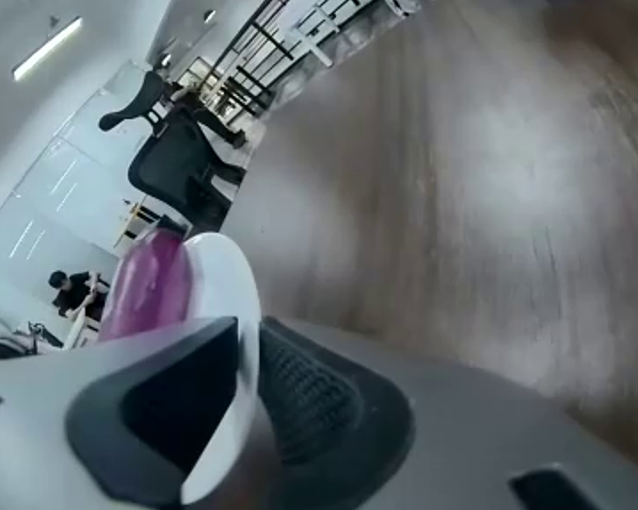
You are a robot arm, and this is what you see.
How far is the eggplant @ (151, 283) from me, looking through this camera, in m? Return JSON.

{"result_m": 0.120}

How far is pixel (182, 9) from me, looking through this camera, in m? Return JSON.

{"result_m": 3.308}

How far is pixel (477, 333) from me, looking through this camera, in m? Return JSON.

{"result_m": 0.154}

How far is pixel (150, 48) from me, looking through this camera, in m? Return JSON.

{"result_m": 3.222}

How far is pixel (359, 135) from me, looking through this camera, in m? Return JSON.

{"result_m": 0.313}

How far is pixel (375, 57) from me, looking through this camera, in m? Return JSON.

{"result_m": 0.365}

